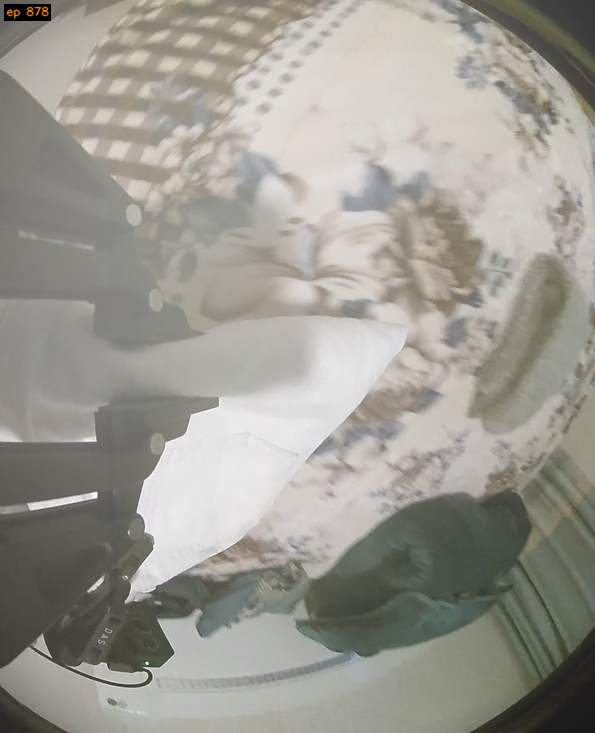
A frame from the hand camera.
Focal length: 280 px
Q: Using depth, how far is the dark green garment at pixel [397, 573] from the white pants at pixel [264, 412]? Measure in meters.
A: 0.526 m
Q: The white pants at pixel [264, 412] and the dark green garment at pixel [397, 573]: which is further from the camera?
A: the dark green garment
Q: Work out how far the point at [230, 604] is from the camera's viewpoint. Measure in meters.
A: 0.476 m
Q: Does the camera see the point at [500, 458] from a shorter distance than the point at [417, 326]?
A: no
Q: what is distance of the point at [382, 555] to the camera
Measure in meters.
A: 0.500 m
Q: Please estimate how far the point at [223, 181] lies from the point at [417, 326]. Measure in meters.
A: 0.252 m
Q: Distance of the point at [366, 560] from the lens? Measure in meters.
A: 0.532 m
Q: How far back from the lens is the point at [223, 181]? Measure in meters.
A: 0.177 m
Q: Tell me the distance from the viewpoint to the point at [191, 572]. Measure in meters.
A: 0.487 m
